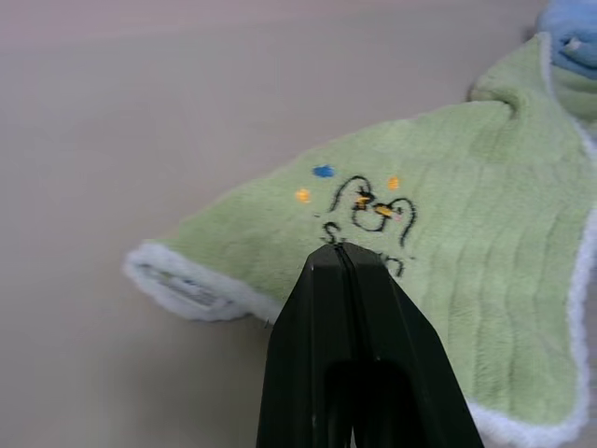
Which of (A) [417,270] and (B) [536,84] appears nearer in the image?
(A) [417,270]

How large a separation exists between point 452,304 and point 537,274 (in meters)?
0.05

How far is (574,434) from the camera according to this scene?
127 mm

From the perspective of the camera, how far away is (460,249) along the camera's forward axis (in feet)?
0.58

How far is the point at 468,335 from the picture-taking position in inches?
5.72

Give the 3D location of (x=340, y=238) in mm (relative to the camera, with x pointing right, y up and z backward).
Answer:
(19, -6, -170)

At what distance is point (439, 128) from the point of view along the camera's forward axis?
0.23m

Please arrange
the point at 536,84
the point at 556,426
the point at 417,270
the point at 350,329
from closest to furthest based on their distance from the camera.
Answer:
the point at 350,329 → the point at 556,426 → the point at 417,270 → the point at 536,84

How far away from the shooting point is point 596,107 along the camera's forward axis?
0.30 metres

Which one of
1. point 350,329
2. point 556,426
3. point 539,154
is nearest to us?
point 350,329

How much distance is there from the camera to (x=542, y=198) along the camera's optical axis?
195 millimetres

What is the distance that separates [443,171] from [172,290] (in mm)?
147

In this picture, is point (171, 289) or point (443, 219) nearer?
point (171, 289)

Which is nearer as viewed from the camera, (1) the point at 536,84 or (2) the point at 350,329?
(2) the point at 350,329

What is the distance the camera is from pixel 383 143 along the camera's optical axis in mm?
220

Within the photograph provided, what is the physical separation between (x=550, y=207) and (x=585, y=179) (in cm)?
3.6

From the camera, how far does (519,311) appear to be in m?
0.16

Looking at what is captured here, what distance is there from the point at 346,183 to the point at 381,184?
1.8 centimetres

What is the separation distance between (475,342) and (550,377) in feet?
0.09

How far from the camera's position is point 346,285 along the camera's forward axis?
0.07 m

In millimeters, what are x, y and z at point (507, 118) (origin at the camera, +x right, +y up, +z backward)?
(137, 70, -238)

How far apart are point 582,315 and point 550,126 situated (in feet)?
0.42

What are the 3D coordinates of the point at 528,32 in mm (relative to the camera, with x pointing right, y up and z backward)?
(261, 220, -413)
